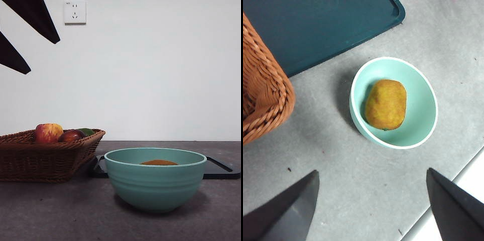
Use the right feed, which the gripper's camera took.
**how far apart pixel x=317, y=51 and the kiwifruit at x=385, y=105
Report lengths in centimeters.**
Straight line: 12.4 cm.

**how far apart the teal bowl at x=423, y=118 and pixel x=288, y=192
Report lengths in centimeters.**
Straight line: 24.3 cm.

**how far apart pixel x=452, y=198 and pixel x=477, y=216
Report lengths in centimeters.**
Straight line: 1.3 cm.

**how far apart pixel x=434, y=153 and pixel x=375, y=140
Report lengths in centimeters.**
Straight line: 12.8 cm.

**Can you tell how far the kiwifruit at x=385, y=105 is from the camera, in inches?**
I'd estimate 11.2 in.

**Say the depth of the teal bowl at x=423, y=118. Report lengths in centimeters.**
Somewhere near 30.9 cm.

